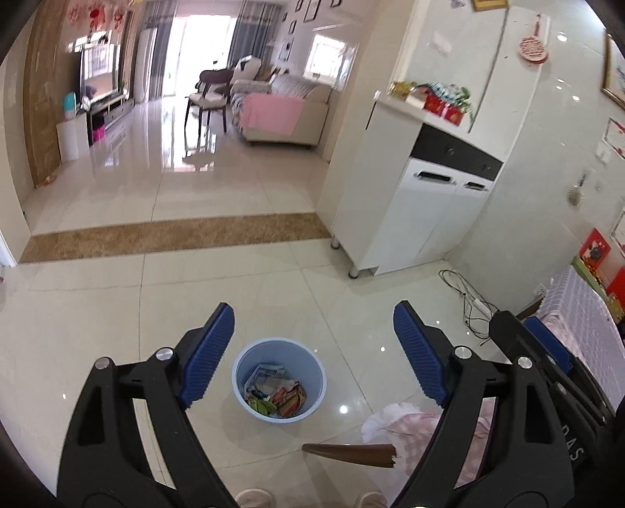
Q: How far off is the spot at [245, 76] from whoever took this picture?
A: 382.4cm
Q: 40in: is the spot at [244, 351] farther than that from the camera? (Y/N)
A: N
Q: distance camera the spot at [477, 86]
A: 104.3cm
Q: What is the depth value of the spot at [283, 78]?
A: 294.8cm
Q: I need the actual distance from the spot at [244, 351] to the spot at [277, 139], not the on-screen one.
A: 225.2cm
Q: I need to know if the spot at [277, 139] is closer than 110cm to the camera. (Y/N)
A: N
